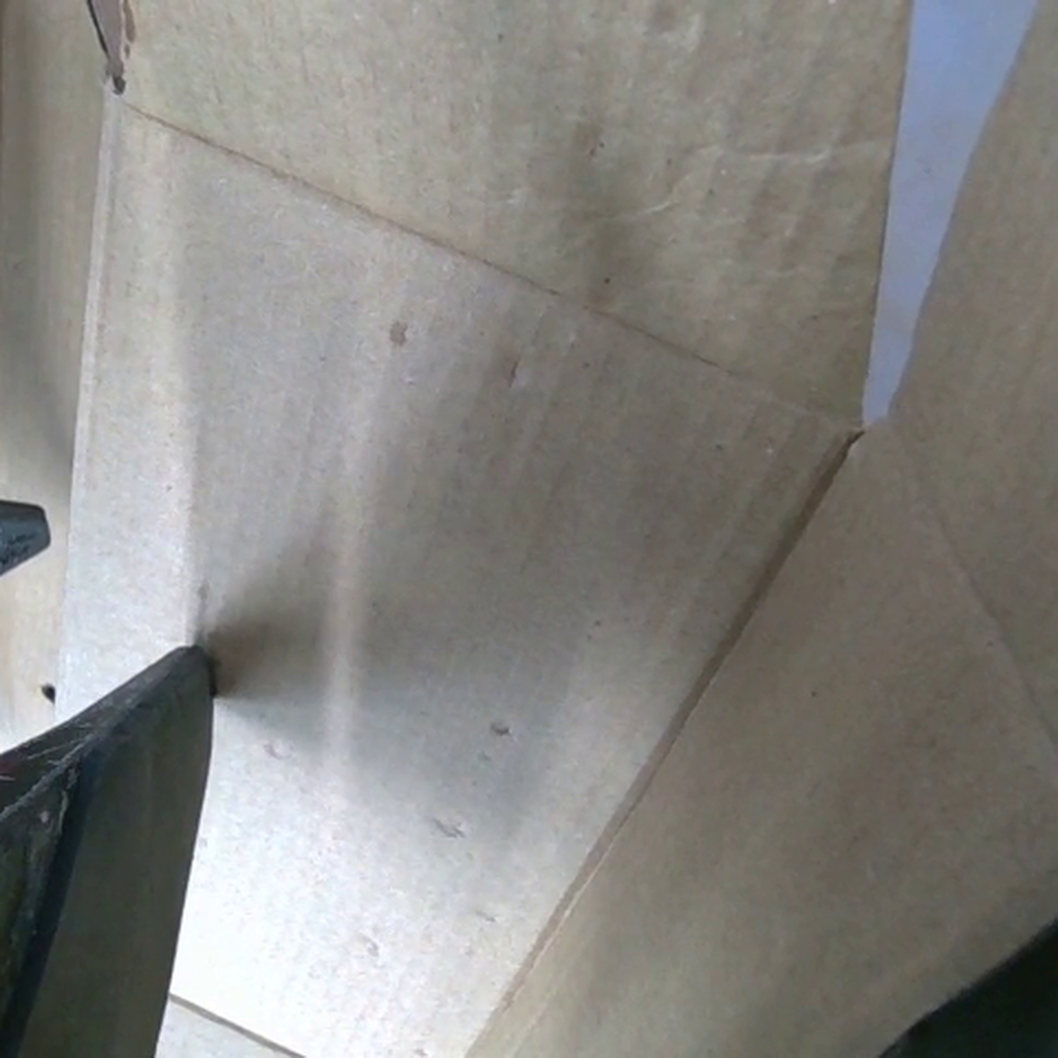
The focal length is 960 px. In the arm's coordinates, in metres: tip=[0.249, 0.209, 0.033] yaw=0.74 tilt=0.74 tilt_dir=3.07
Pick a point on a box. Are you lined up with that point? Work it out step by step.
Box: at (369, 292)
Spot straight below the gripper: (431, 666)
Gap right in the picture ≈ -0.001 m
Gap up in the picture ≈ 0.058 m
Picture right, in the arm's axes = (cos(yaw), sin(yaw)) = (cos(0.74), sin(0.74)) = (0.738, 0.674)
Picture up, in the arm's axes = (-sin(yaw), cos(yaw)) = (-0.674, 0.738)
Move = gap right × picture right + gap up × picture up = -0.001 × (0.738, 0.674) + 0.058 × (-0.674, 0.738) = (-0.040, 0.042) m
New position = tip + move = (0.249, 0.209) + (-0.040, 0.042) = (0.209, 0.251) m
Distance to move = √((-0.040)² + 0.042²) = 0.058 m
Lined up (within 0.02 m)? 0.058 ≥ 0.02, so no
